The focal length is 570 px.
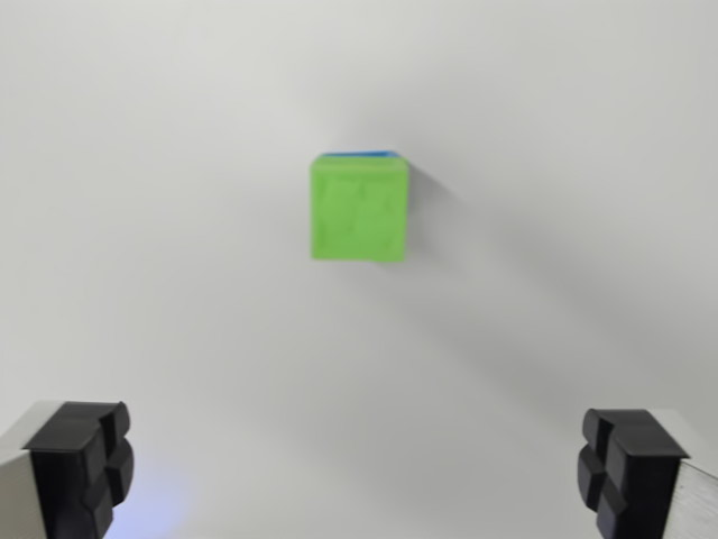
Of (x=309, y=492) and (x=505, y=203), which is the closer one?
(x=505, y=203)

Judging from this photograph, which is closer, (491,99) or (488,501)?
(491,99)

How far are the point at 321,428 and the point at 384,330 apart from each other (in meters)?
0.102

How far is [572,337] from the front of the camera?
45.4 cm

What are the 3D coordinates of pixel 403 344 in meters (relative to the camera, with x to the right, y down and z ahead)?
(0.028, 0.058, 0.455)

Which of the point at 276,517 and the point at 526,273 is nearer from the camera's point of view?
the point at 526,273

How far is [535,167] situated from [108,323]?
348 millimetres

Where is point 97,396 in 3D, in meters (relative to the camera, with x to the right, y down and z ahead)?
(-0.221, 0.102, 0.466)

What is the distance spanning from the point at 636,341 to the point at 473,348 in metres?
0.129

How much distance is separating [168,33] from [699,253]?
41.8 centimetres

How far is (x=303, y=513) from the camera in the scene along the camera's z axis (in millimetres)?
500

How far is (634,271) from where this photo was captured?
43.9 cm

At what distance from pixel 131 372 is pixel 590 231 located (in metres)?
0.376

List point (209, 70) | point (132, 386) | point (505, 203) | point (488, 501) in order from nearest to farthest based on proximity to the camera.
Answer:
point (209, 70) < point (505, 203) < point (132, 386) < point (488, 501)

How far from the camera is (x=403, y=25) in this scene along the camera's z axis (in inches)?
15.31

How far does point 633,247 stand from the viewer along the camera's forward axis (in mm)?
434

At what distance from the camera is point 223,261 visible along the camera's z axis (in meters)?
0.435

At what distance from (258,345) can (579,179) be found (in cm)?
27.6

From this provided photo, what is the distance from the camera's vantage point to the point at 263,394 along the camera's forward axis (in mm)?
467

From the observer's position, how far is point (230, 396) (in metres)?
0.467

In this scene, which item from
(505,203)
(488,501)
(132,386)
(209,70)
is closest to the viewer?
(209,70)

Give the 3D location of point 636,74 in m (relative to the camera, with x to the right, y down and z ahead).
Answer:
(0.187, -0.137, 0.399)

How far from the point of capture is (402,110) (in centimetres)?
40.5
